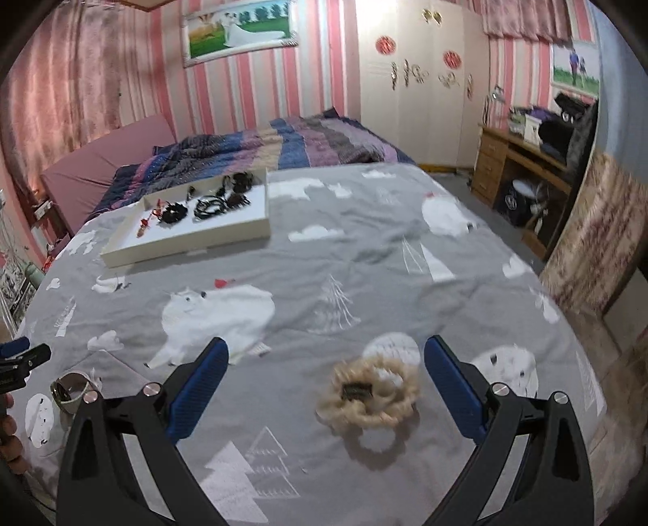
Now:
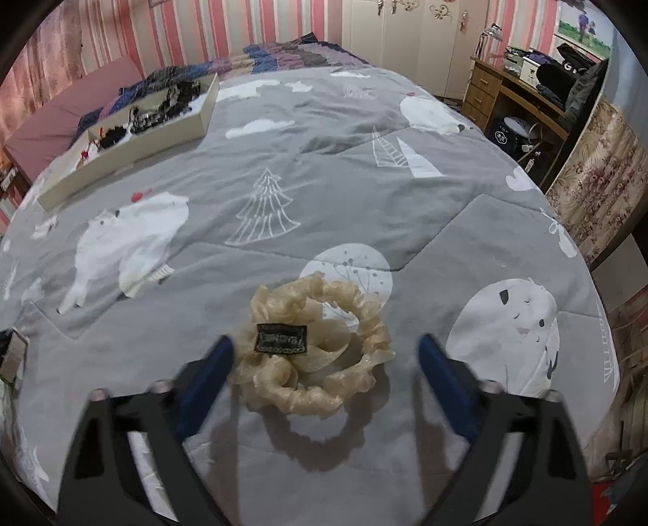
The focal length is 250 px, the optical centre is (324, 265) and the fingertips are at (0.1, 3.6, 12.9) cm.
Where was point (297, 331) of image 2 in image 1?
[366, 386]
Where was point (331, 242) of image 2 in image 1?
[380, 332]
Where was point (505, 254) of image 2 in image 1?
[497, 329]
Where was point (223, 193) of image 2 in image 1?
[300, 293]
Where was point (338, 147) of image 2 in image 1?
[380, 257]
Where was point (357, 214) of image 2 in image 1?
[396, 312]
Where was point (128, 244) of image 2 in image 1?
[223, 323]
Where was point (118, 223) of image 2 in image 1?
[206, 303]
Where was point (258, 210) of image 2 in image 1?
[329, 308]
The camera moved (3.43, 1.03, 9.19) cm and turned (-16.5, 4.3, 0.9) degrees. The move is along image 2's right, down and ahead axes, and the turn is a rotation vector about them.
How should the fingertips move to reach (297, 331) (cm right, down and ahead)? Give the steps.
In image 1: (366, 386)
Lens distortion: too large to triangulate
Depth by eye: about 11.8 cm
Right of the camera = (x - centre x) * depth / focal length = (297 - 324) * 11.8 / 250 = -1.3 cm
Down from the camera = (y - centre y) * depth / focal length = (331 - 265) * 11.8 / 250 = 3.1 cm
From the fingertips = (right, down, depth) - fingertips = (-1.3, 3.1, 11.8) - (0.1, 3.6, 12.9) = (-1.4, -0.5, -1.1) cm
Would the fingertips close on that exact spot? yes
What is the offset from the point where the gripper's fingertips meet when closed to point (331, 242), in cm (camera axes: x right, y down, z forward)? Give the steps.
In image 1: (380, 332)
Lens distortion: too large to triangulate
Depth by eye: about 16.4 cm
Right of the camera = (x - centre x) * depth / focal length = (331 - 324) * 16.4 / 250 = 0.5 cm
Down from the camera = (y - centre y) * depth / focal length = (242 - 265) * 16.4 / 250 = -1.5 cm
From the fingertips = (right, down, depth) - fingertips = (0.5, -1.5, 16.4) - (0.1, 3.6, 12.9) = (0.4, -5.1, 3.5) cm
Would the fingertips close on that exact spot? no
